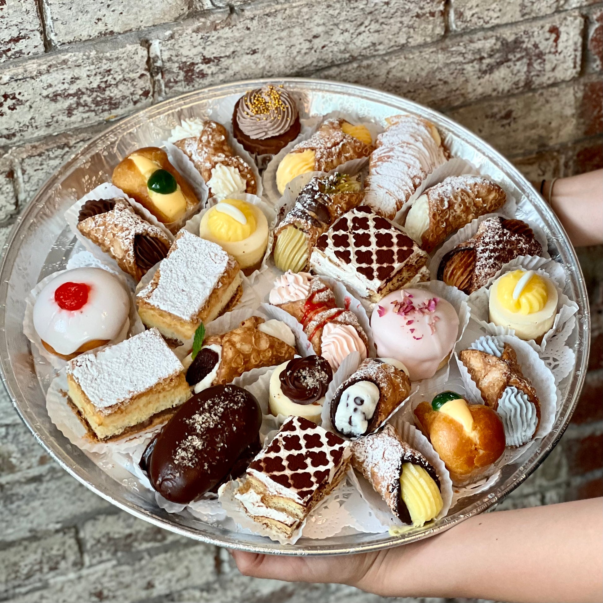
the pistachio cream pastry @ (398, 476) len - 6.9 cm
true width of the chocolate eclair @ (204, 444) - 5.6 cm
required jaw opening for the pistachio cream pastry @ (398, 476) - 3.8 cm
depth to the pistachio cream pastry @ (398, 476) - 67.2 cm
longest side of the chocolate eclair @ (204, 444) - 8.7 cm
